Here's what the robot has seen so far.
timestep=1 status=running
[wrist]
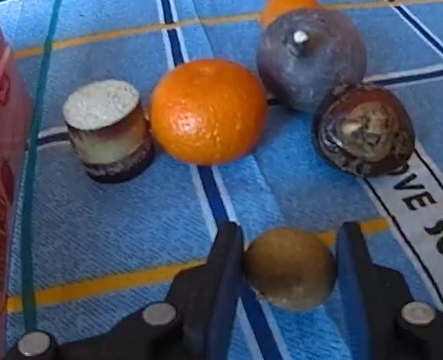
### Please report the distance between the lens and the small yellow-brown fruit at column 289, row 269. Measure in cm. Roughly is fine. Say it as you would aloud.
eleven centimetres

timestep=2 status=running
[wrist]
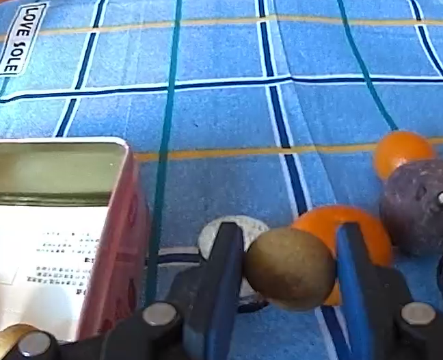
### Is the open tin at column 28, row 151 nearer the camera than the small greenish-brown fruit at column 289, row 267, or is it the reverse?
the small greenish-brown fruit

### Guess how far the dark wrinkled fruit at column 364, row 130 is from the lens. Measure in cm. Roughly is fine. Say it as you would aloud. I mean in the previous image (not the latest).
fifteen centimetres

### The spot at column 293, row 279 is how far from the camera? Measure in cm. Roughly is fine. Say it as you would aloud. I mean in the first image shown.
eleven centimetres

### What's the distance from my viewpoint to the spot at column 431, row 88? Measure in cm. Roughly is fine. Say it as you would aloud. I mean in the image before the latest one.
twenty centimetres

